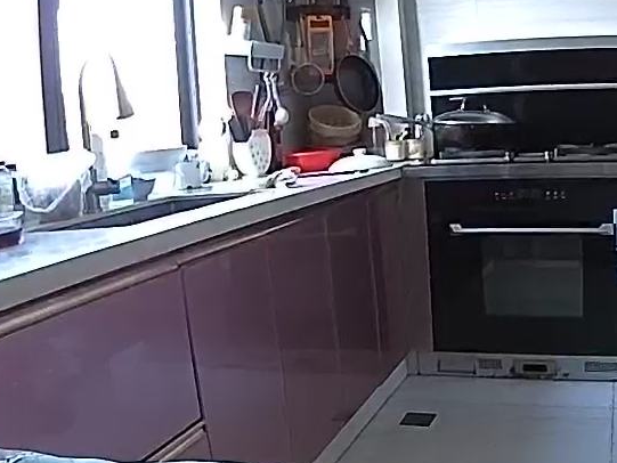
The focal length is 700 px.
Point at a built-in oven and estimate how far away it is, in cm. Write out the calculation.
Location: (542, 266)
Endpoints: (538, 376), (541, 165)
Span in the image = √((541 - 538)² + (376 - 165)²) = 211 px
True span ≈ 75.2 cm
Distance = focal length × true span / span in the image = 700 × 75.2 / 211 = 249.5 cm
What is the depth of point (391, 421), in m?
2.25
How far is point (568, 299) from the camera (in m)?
2.38
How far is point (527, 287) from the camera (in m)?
2.42
